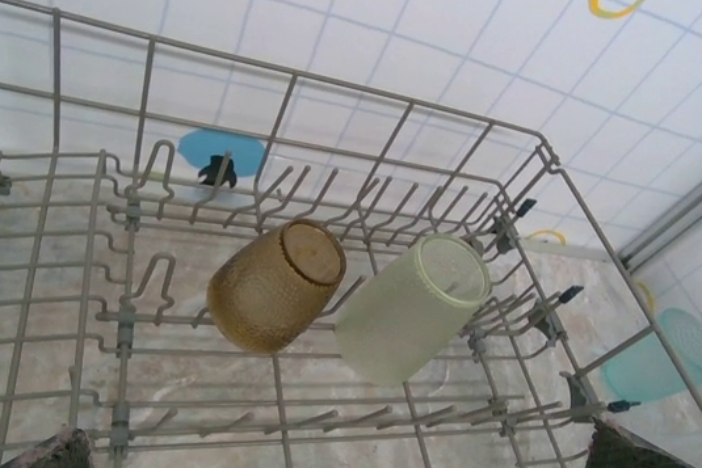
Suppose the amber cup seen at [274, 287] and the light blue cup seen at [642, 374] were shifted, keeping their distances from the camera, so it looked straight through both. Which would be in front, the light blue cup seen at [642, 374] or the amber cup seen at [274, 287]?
the amber cup

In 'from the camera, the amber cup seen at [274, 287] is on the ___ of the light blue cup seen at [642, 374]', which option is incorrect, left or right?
right

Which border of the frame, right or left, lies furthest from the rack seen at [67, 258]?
right

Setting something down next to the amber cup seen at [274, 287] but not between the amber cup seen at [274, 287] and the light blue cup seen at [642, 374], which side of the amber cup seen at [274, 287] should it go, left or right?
left

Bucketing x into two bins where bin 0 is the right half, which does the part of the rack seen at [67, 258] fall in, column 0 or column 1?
column 1

